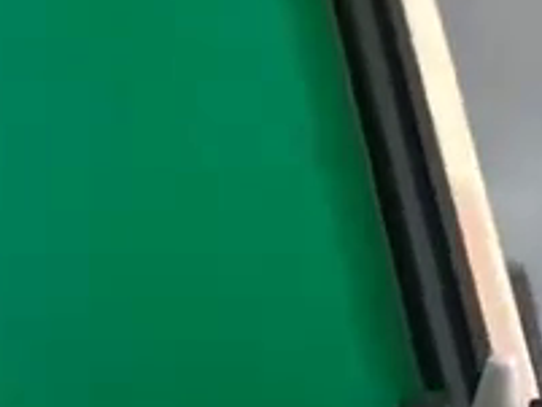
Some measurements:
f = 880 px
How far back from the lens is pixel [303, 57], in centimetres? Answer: About 32.0cm.
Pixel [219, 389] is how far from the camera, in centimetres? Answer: Close to 27.4cm.
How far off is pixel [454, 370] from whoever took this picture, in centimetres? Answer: The camera is 27.1cm from pixel [454, 370].
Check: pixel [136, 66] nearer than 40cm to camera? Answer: yes
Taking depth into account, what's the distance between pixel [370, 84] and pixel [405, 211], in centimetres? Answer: I'd say 4.8cm.
